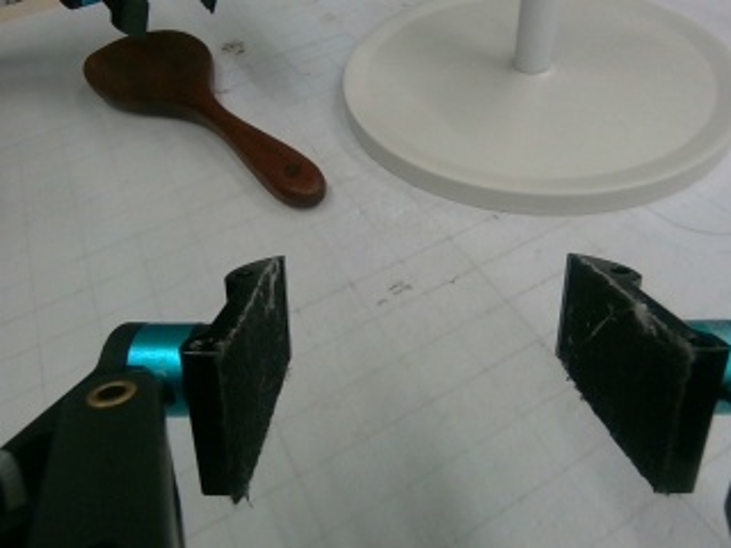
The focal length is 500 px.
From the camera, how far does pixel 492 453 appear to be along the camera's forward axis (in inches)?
6.05

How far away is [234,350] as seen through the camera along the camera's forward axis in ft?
0.240

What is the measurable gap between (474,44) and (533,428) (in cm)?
22.8

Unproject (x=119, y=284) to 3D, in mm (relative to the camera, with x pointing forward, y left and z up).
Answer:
(214, 105, -4)

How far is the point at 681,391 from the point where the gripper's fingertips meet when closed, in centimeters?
5.6

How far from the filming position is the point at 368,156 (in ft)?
0.823

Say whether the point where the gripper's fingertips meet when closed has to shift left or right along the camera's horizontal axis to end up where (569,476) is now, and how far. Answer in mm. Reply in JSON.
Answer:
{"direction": "right", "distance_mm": 50}

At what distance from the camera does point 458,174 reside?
220 millimetres

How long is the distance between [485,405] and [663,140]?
152 millimetres

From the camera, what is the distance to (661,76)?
25.1 centimetres

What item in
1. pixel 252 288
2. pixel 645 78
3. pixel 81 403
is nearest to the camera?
pixel 81 403

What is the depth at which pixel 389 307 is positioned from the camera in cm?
19.2

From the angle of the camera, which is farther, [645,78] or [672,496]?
[645,78]

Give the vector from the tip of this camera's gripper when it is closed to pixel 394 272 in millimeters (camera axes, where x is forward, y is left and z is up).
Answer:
(90, -1, 7)

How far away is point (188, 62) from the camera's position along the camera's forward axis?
1.014 ft

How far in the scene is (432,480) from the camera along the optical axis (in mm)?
151

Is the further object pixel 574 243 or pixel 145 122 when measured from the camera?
pixel 145 122

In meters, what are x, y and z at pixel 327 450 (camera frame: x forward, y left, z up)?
(0.160, 0.012, -0.057)

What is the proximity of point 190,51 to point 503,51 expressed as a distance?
0.196 metres

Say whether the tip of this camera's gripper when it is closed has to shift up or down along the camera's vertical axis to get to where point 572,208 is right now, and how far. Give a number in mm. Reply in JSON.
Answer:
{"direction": "up", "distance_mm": 34}

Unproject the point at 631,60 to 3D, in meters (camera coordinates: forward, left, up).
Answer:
(0.263, -0.144, 0.115)

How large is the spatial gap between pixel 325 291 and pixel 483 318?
63 millimetres

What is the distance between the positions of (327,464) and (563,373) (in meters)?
0.084

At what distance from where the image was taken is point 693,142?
0.218 m

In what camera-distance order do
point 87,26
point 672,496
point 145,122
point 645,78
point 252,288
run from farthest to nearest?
point 87,26 > point 145,122 > point 645,78 > point 672,496 > point 252,288

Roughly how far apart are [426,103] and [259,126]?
0.093 m

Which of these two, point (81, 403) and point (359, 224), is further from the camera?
point (359, 224)
